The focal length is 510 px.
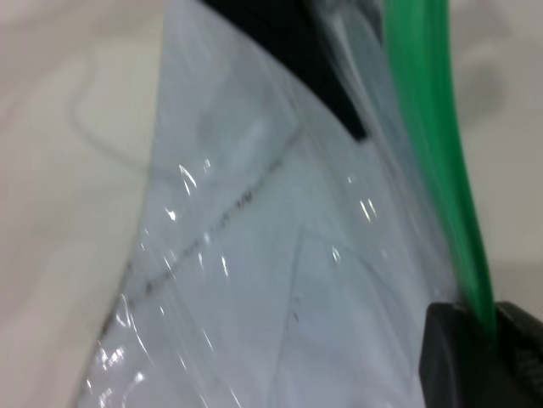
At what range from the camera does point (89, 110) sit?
311mm

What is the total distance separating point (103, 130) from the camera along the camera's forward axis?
306 mm

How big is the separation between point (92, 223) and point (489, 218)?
0.21 meters

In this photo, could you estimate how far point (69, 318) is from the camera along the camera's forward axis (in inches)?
11.66

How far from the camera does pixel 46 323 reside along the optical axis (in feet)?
0.99

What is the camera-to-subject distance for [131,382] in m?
0.28

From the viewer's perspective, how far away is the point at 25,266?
310 millimetres

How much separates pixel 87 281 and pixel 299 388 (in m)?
0.13

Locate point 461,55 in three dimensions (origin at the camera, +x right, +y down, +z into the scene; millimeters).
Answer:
(95, -74, 252)

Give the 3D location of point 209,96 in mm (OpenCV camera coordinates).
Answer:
(-32, -63, 290)

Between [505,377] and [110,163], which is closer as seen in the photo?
[505,377]

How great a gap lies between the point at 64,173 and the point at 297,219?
145 millimetres

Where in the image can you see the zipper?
(441,170)

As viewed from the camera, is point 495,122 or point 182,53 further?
point 182,53

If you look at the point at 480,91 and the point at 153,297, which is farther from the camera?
the point at 153,297

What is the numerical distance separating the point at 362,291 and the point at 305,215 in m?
0.05

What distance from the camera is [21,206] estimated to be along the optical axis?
31.6cm

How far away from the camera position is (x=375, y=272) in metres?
0.25
